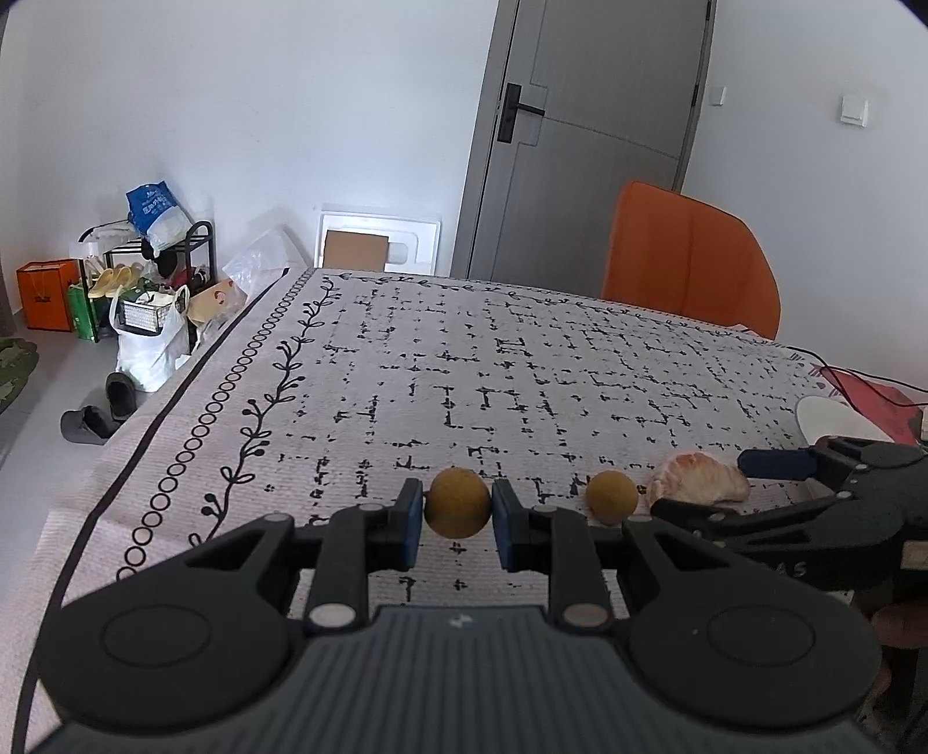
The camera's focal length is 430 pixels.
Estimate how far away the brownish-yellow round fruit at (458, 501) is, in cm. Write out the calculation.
Actual size: about 2.3 cm
Endpoints: (454, 539), (462, 468)
Apparent size = sqrt((462 - 454)^2 + (539 - 468)^2) = 71 px
Distance from the camera = focal length * actual size / apparent size = 430 * 2.3 / 71 = 13.9 cm
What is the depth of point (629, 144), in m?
1.388
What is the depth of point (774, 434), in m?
0.295
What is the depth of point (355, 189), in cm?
145.0
